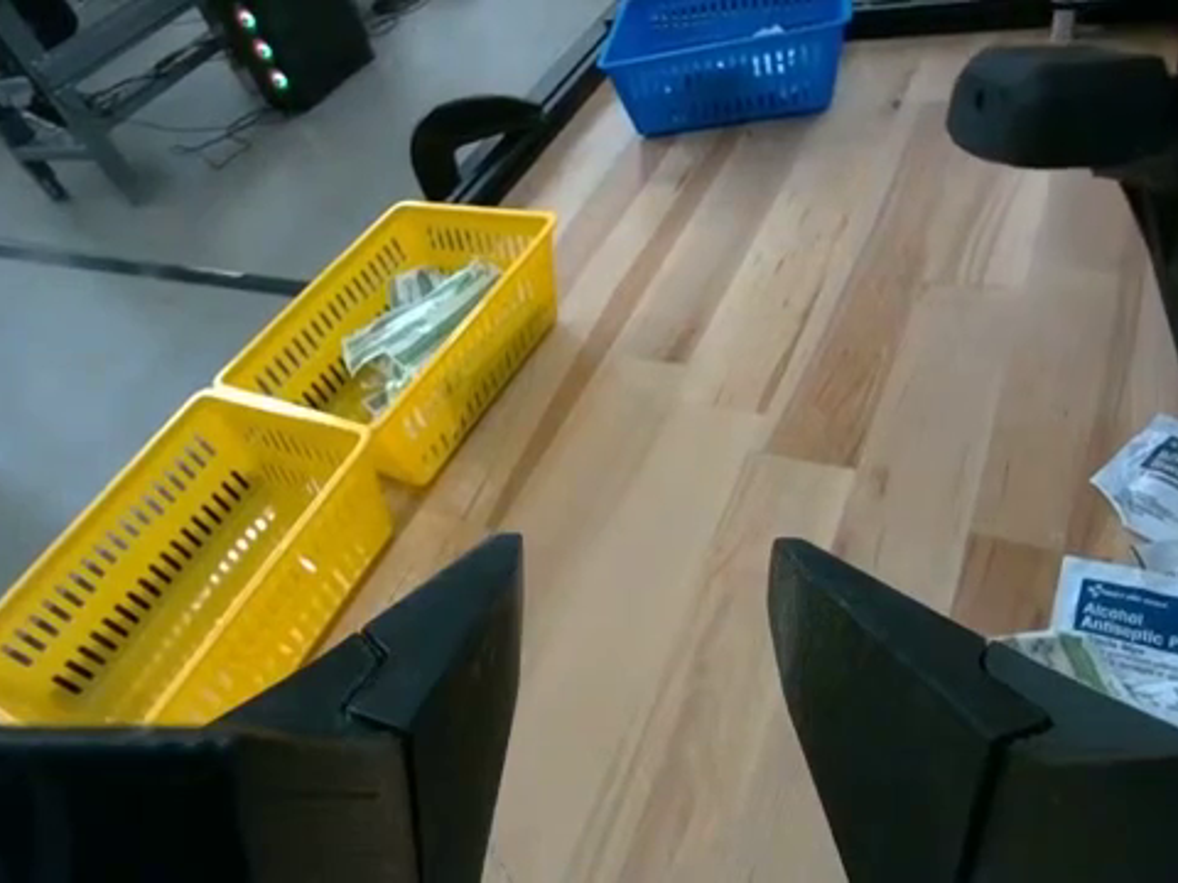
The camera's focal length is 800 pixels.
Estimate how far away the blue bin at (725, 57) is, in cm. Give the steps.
Physical size: about 14.7 cm
Opposite edges: (602, 68), (838, 68)
Apparent size = 838 - 602 = 236 px
Depth = focal length * physical size / apparent size = 800 * 14.7 / 236 = 49.8 cm
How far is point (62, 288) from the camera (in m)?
2.77
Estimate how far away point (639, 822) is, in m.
0.25
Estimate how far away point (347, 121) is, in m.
3.13
